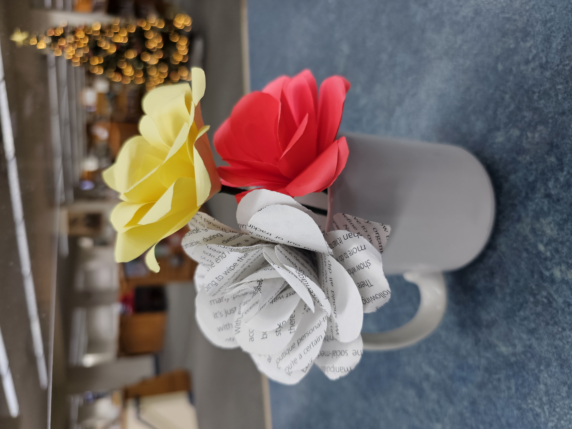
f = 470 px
The breadth of the red paper rose at x=285, y=136 is about 9.1 cm.
The span of the white newspaper paper rose at x=287, y=285 from edge to edge is 10.9 cm.
Of the yellow paper rose at x=163, y=171 and the yellow petal at x=149, y=235, the object with the longer maximum extent is the yellow paper rose.
Measured from the camera, the closer of the yellow petal at x=149, y=235 and the white ceramic mug at x=416, y=217 is the yellow petal.
The white newspaper paper rose at x=287, y=285 lies at roughly 26.6 cm from the camera.
